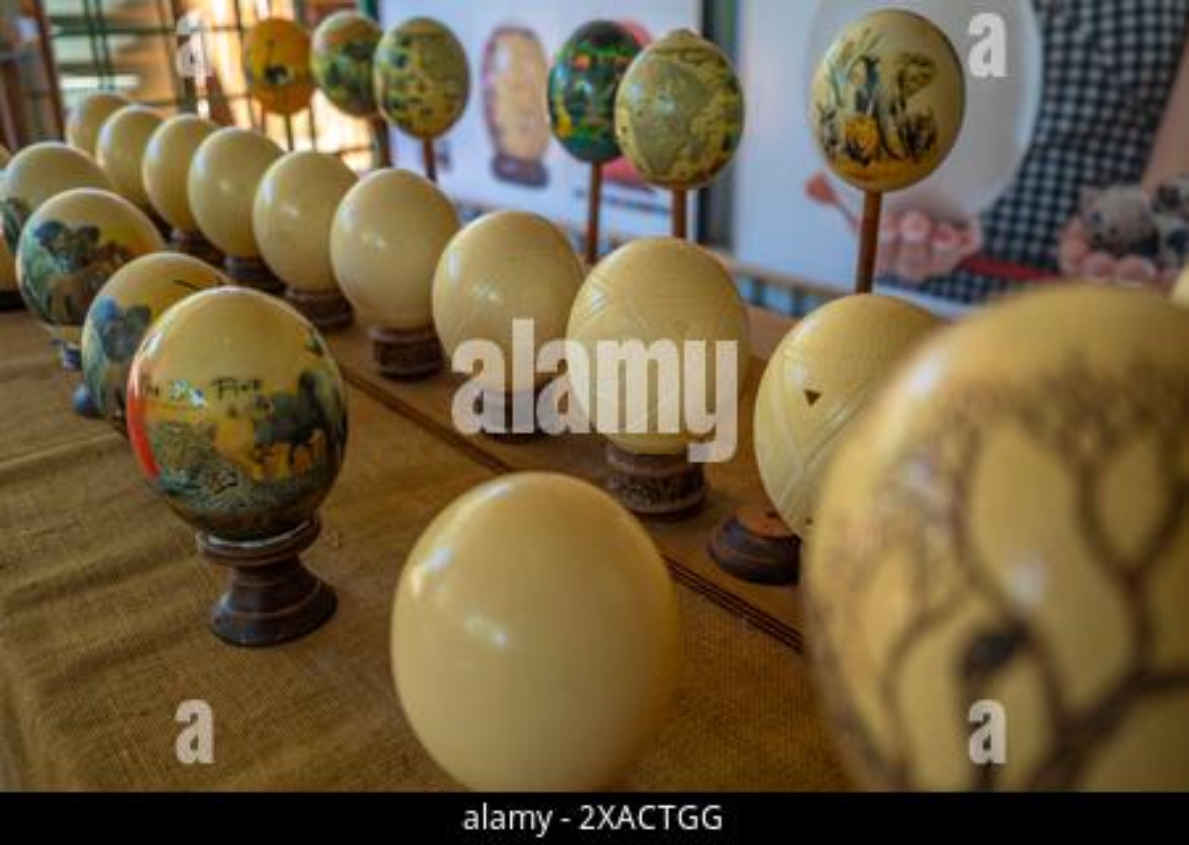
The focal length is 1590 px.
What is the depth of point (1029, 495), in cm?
63.3
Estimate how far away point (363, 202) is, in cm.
123.5
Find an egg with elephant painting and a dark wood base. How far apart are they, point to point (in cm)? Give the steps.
Egg with elephant painting: at (236, 413), depth ≈ 88.9 cm
Dark wood base: at (268, 590), depth ≈ 98.1 cm
Offset across the image ≈ 10.8 cm
Depth offset = 98.1 − 88.9 = 9.2 cm
Distance = √(offset across the image² + depth offset²) = √(10.8² + 9.2²) = 14.2 cm
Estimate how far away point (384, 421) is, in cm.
128.1
